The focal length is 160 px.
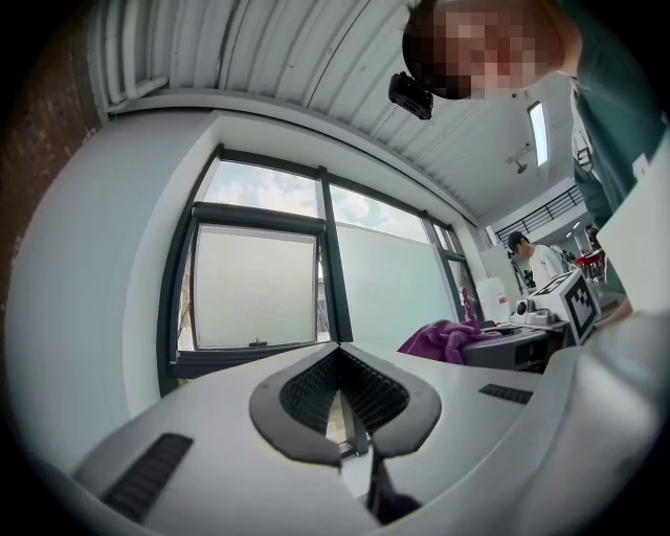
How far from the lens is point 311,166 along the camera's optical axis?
1.290m

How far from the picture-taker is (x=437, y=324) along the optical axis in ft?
0.485

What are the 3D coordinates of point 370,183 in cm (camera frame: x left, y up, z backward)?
(-36.5, 90.9, -156.5)

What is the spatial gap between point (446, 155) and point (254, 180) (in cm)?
211.8

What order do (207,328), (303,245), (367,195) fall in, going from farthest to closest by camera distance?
(367,195) → (303,245) → (207,328)

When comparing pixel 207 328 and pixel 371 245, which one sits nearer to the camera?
pixel 207 328

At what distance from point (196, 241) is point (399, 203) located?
2.073m

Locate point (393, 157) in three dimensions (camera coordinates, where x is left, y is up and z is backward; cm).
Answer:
(-57.0, 110.7, -134.4)

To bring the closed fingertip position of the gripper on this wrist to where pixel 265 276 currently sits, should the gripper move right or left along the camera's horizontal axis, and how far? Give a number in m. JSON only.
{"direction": "left", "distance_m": 0.458}

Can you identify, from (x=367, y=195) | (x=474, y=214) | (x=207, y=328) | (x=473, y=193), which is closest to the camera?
(x=207, y=328)

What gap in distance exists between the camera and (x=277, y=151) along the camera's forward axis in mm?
1086

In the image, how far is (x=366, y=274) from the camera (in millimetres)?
1212

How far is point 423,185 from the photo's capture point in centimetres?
171.8

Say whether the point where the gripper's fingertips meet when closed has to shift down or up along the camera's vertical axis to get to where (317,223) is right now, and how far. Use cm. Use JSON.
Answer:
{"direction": "up", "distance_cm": 35.2}

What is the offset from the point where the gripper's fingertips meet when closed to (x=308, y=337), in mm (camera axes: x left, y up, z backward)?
(198, -424, -907)

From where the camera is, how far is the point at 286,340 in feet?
3.099

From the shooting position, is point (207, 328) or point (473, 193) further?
point (473, 193)

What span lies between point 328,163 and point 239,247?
3.453 feet

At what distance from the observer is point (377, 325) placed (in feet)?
3.642

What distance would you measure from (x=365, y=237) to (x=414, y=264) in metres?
0.656

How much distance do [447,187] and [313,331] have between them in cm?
263.8

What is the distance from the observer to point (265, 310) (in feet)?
3.020

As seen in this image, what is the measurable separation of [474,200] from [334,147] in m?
2.772

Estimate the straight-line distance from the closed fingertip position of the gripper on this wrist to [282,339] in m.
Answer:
0.985

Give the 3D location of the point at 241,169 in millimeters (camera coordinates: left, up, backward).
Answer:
(750, 784, -1021)

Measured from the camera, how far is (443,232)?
233.2 cm

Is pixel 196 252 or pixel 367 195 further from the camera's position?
pixel 367 195
